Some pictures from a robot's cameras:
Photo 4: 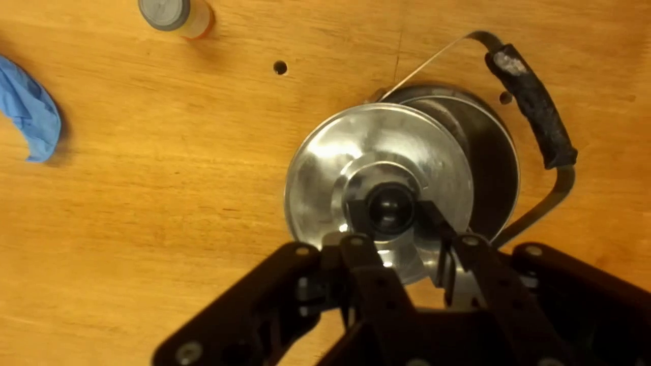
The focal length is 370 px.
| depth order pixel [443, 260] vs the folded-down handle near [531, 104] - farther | the folded-down handle near [531, 104] |
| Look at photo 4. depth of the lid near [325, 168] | 175 mm |
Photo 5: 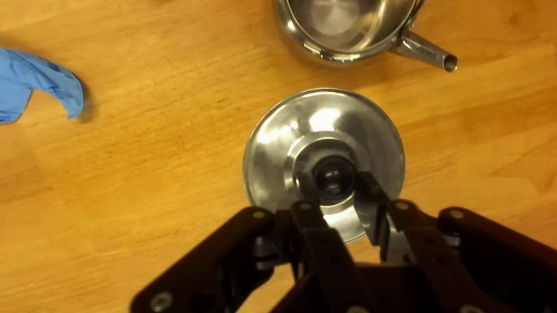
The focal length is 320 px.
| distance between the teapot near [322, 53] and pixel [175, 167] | 182 mm |
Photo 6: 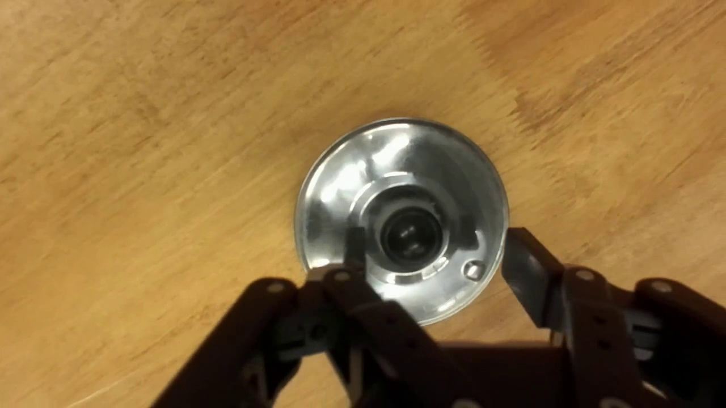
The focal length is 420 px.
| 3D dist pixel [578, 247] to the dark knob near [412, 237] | 81 mm |
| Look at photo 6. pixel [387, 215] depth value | 177 mm |
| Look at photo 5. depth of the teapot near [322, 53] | 244 mm |
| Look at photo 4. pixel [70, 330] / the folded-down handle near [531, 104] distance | 376 mm |
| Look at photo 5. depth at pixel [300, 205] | 127 mm |
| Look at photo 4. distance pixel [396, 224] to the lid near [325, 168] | 43 mm |
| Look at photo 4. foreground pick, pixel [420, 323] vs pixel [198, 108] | pixel [420, 323] |
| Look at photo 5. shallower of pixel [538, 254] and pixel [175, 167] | pixel [538, 254] |
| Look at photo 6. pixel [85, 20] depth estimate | 174 mm |
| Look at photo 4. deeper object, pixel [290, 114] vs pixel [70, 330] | pixel [70, 330] |
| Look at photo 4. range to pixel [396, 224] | 158 mm |
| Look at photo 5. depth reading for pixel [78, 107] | 295 mm |
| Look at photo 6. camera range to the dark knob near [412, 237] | 177 mm |
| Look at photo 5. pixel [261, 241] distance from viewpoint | 113 mm |
